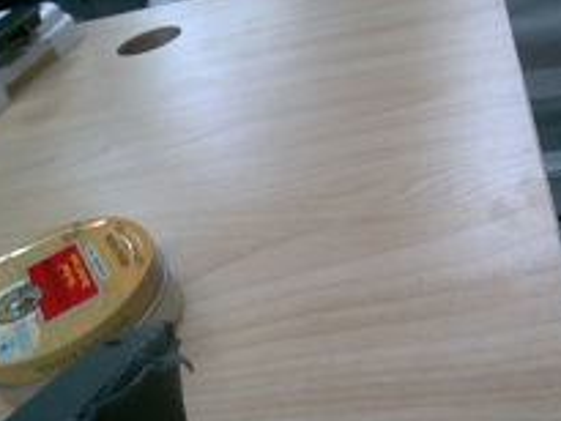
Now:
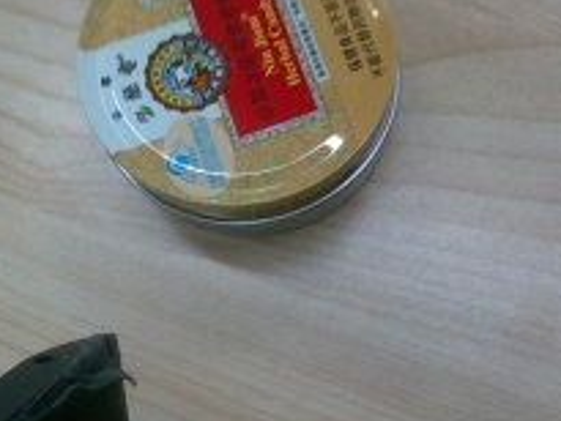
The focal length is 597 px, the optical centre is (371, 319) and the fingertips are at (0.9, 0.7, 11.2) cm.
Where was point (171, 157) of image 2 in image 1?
out of view
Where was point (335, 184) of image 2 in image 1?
[116, 333]
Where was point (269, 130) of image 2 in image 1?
[66, 313]
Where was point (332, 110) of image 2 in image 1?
[109, 289]
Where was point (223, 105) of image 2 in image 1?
[38, 311]
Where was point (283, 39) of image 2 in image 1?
[82, 268]
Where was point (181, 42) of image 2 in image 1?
[18, 290]
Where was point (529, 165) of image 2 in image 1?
[284, 300]
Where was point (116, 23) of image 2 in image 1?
out of view
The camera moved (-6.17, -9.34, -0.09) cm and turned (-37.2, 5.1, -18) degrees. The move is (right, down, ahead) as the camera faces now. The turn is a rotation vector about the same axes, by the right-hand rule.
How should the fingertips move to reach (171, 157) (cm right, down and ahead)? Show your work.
Match in image 1: out of view, so can't triangulate
Depth by eye ≈ 12.4 cm
Right of the camera = (x − centre x) × depth / focal length = (171 − 371) × 12.4 / 597 = -4.2 cm
Down from the camera = (y − centre y) × depth / focal length = (157 − 319) × 12.4 / 597 = -3.4 cm
From the fingertips = (right, down, depth) − fingertips = (-4.2, -3.4, 12.4) − (0.9, 0.7, 11.2) = (-5.1, -4.1, 1.2) cm
Would closing now pinch that exact spot? no
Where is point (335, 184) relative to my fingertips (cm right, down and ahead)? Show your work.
Match in image 1: (116, 333)
Lens distortion: small
With the camera's turn undone = (116, 333) rotated by (37.2, -5.1, 18) degrees = (47, -252)
Parallax in y = -252 − 184 = -436 px
Pixels from centre = -252 − 319 = -571 px
Depth = (focal length × move down − pixels from centre × move ahead) / parallax = (597 × (-9.34) − (-571) × (-0.09)) / (-436) = (-5575.98 − 51.39) / (-436) = -5627.37 / (-436) = 12.9 cm
Right of the camera = (x − centre x) × depth / focal length = (335 − 371) × 12.9 / 597 = -0.8 cm
Down from the camera = (y − centre y) × depth / focal length = (184 − 319) × 12.9 / 597 = -2.9 cm
From the fingertips = (right, down, depth) − fingertips = (-0.8, -2.9, 12.9) − (0.9, 0.7, 11.2) = (-1.7, -3.6, 1.7) cm
Would closing now pinch that exact spot? no
